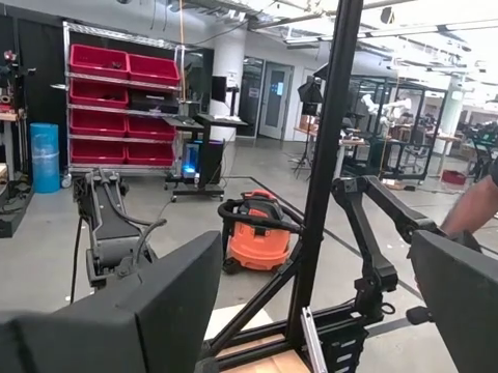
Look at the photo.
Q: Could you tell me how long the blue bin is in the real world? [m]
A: 0.7 m
